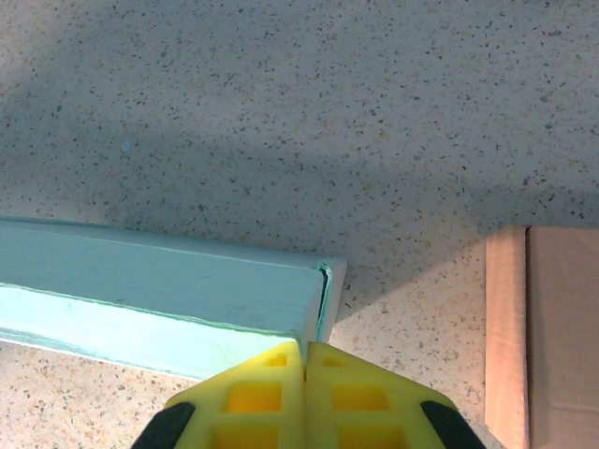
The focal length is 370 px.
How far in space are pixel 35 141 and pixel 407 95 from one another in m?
0.260

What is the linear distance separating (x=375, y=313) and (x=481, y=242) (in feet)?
0.238

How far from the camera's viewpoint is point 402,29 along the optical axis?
0.776 feet

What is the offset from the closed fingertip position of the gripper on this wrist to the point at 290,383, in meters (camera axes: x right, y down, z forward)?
(-0.003, -0.005, -0.024)

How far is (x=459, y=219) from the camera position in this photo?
211mm

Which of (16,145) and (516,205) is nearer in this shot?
(516,205)

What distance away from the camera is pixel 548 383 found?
0.501ft

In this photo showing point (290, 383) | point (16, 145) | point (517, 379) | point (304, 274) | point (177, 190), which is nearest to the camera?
point (290, 383)

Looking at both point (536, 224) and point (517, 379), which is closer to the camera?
point (517, 379)

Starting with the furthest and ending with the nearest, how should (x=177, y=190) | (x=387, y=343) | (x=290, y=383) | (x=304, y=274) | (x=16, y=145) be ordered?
(x=16, y=145), (x=177, y=190), (x=387, y=343), (x=304, y=274), (x=290, y=383)

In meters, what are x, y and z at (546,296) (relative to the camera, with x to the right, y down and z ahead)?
(0.108, 0.030, 0.159)

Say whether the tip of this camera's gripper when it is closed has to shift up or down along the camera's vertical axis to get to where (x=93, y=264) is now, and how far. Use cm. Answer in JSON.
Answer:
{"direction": "up", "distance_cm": 2.3}

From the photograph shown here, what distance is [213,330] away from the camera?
0.097m

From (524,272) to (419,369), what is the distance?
0.252 feet

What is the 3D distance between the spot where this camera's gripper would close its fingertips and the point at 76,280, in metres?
0.075

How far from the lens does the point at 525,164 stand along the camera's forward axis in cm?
21.1

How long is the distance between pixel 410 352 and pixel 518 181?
0.381 feet

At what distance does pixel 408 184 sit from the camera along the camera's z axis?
0.218 m

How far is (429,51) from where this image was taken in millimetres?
231

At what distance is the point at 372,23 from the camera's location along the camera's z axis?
0.240 metres

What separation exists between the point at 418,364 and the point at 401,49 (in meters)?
0.193

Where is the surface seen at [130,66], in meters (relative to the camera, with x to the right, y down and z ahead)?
(-0.122, -0.116, 0.260)

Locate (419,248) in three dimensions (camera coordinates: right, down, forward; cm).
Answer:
(6.9, 1.2, 21.1)

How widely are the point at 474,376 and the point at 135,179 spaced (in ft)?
0.781

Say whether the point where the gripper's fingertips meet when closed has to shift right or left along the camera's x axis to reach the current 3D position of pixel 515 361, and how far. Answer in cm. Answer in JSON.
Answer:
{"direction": "right", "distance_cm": 9.2}

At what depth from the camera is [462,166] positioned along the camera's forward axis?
216 mm

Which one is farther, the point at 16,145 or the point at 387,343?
the point at 16,145
